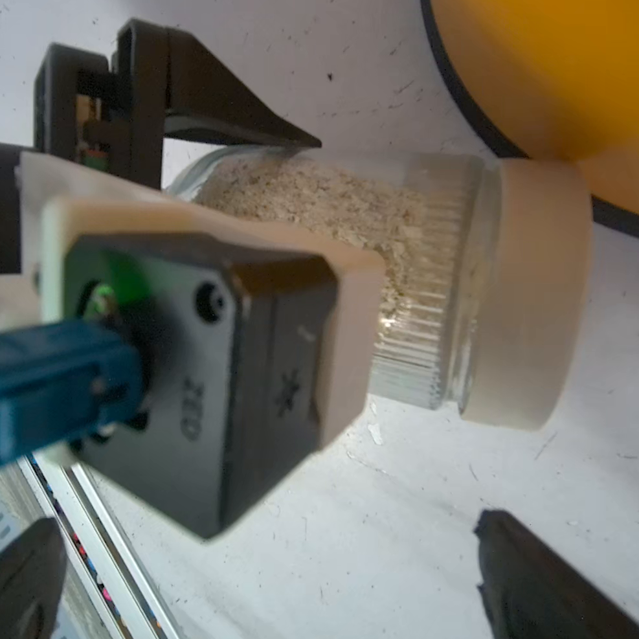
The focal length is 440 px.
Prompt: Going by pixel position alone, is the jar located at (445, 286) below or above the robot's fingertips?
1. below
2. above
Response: 2

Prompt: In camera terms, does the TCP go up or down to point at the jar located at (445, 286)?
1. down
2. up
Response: 2

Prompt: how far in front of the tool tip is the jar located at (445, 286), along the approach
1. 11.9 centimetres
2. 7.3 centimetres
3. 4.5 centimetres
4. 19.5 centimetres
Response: 3

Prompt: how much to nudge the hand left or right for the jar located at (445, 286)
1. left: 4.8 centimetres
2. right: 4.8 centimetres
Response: 2

